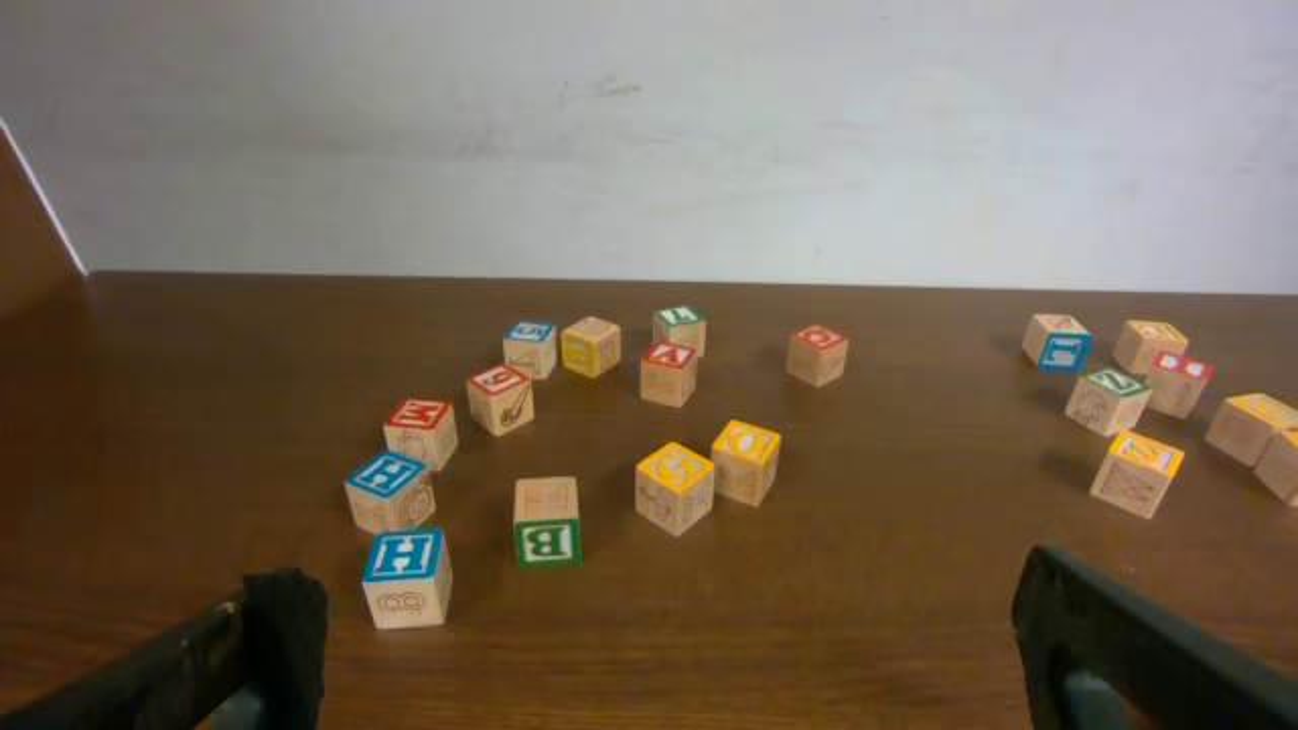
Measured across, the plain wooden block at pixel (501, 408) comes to 4.0 centimetres.
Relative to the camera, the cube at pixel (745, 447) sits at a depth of 35.0 centimetres.
